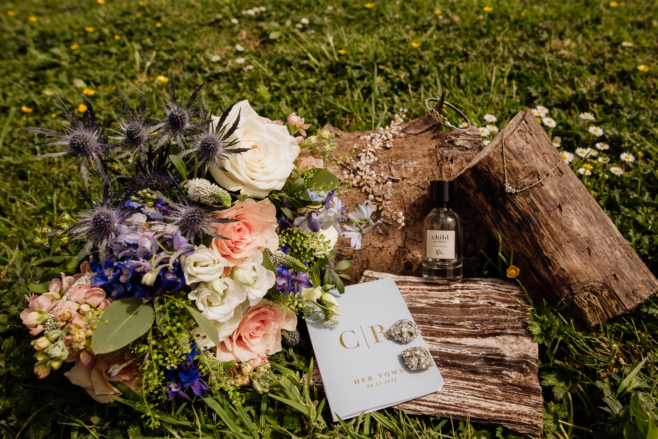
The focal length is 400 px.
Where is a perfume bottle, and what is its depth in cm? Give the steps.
Pixel: (442, 234)
Edges: (442, 180), (442, 277)
Apparent size = 277 − 180 = 97 px
Physical size ≈ 11.0 cm
Distance from the camera = focal length × physical size ÷ apparent size = 400 × 11.0 ÷ 97 = 45.4 cm
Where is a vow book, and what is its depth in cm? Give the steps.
Pixel: (368, 353)
Edges: (356, 284), (378, 409)
Apparent size = √((378 − 356)² + (409 − 284)²) = 127 px
Physical size ≈ 12.7 cm
Distance from the camera = focal length × physical size ÷ apparent size = 400 × 12.7 ÷ 127 = 40.0 cm
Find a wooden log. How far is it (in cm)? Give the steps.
Pixel: (412, 194)
Edges: (389, 272), (434, 120)
Apparent size = √((434 − 389)² + (272 − 120)²) = 159 px
Physical size ≈ 19.5 cm
Distance from the camera = focal length × physical size ÷ apparent size = 400 × 19.5 ÷ 159 = 49.1 cm
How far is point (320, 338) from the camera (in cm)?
40.6
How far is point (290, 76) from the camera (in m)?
0.69
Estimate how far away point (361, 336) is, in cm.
41.1
